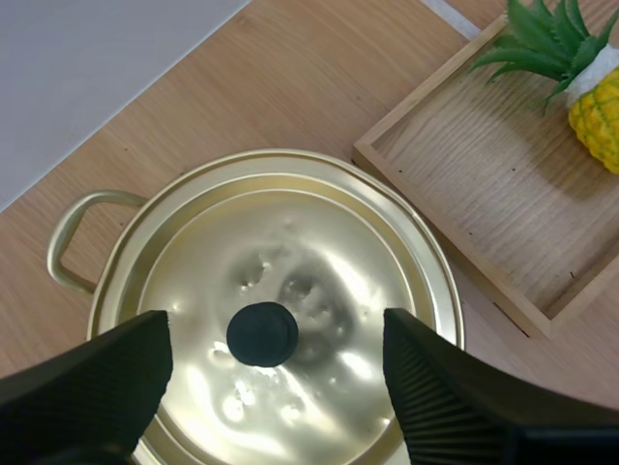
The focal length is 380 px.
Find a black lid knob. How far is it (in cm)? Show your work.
Pixel: (263, 331)
Endpoints: (262, 302), (262, 366)
Size in the image = 366 − 302 = 64 px
Physical size ≈ 2.4 cm
Distance = focal length × physical size ÷ size in the image = 380 × 2.4 ÷ 64 = 14.2 cm
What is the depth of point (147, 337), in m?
0.10
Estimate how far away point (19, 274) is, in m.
0.26
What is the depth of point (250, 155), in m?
0.18
